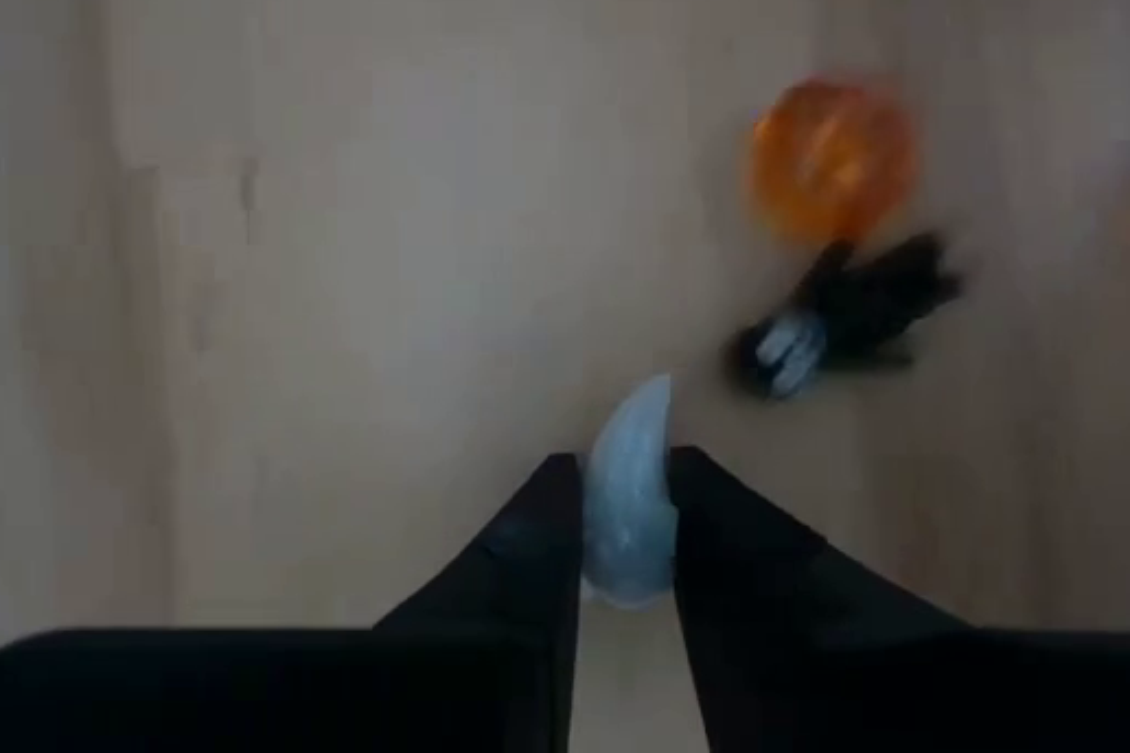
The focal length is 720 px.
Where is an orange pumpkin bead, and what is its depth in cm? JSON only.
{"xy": [833, 138], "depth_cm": 10.1}
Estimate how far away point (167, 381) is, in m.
0.111
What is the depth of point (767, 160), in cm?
10.5
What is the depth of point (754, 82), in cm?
10.8
